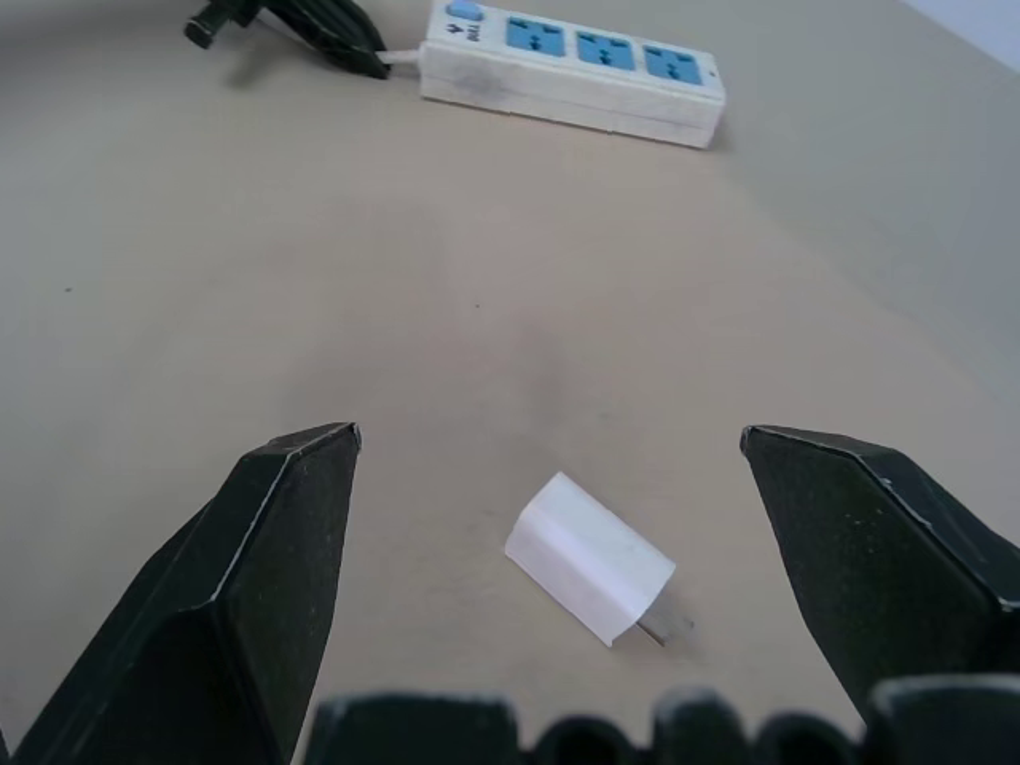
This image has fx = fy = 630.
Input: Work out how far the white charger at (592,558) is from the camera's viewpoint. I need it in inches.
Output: The camera is 7 inches from the white charger at (592,558).
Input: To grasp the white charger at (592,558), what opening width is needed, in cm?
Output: Something like 4 centimeters.
